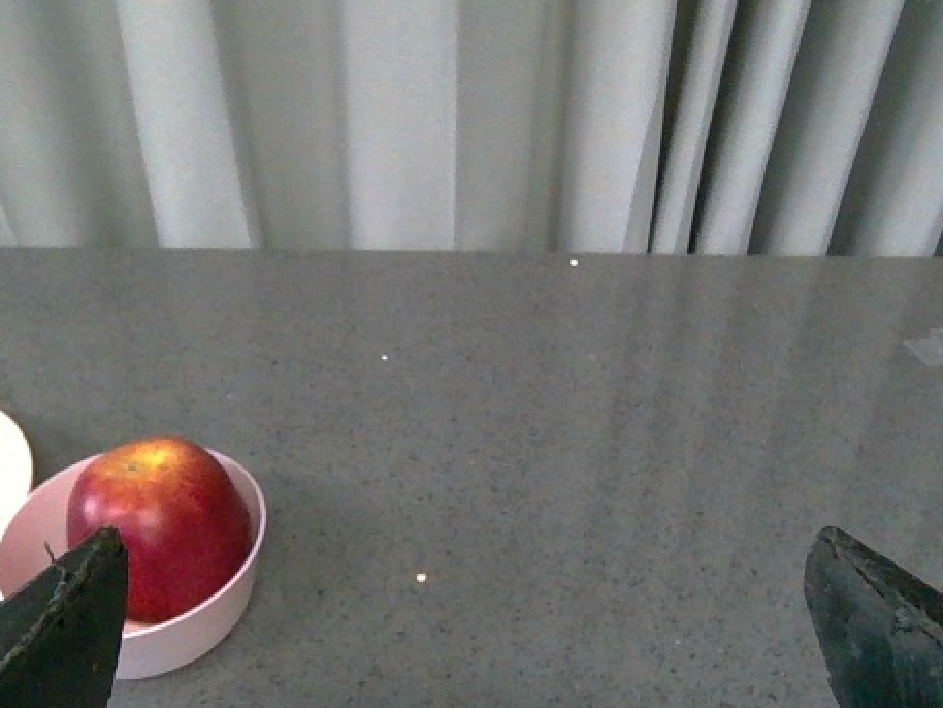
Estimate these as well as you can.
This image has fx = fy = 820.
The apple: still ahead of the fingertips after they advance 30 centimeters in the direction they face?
No.
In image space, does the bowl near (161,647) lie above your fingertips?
No.
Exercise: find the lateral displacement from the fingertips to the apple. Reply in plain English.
Estimate: 9.9 centimeters left.
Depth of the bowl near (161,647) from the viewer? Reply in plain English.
Roughly 34.2 centimeters.
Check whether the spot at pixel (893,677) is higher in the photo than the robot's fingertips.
No.
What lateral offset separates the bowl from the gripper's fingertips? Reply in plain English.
Close to 10.8 centimeters left.
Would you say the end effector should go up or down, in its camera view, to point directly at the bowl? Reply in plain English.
The gripper should go down.
